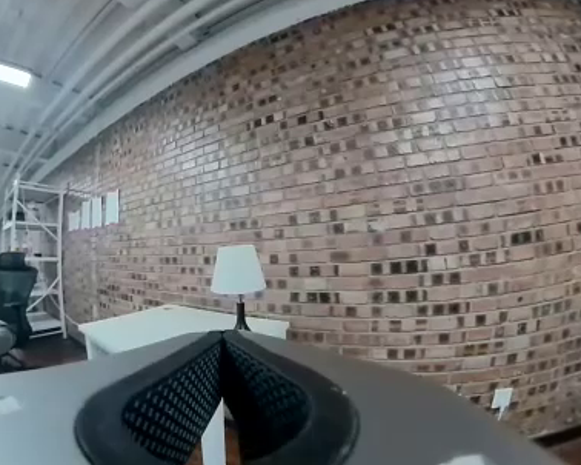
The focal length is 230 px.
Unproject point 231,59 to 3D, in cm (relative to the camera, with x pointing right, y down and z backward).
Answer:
(-32.6, -113.7, -125.8)

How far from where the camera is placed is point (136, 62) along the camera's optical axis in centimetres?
121.9

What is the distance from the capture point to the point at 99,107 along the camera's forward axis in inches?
70.15

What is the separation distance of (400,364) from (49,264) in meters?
3.752

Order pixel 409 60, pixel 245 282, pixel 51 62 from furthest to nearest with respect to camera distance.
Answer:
pixel 51 62 → pixel 409 60 → pixel 245 282

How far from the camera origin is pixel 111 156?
1624mm

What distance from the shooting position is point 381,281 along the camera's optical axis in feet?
3.256

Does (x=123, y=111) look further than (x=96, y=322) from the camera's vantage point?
Yes

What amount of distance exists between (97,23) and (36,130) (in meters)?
1.593

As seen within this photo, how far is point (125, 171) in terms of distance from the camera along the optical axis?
1.539 meters

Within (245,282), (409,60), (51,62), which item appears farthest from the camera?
(51,62)

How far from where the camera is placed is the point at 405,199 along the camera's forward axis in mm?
974

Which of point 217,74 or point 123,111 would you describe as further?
point 123,111

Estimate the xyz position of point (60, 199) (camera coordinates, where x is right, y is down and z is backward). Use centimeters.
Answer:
(-275.6, -38.4, -190.7)

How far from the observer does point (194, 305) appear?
1268 millimetres

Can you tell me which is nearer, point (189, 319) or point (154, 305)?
point (189, 319)

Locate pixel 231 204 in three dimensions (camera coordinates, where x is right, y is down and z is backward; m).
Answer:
(-0.315, -0.154, -1.218)

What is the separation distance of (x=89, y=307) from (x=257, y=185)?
2.084m

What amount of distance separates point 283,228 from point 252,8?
1.628 metres

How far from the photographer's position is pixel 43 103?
1442mm

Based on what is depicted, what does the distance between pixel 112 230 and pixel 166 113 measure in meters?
1.085

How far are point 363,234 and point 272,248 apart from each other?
0.421 metres

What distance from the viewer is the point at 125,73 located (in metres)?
1.259
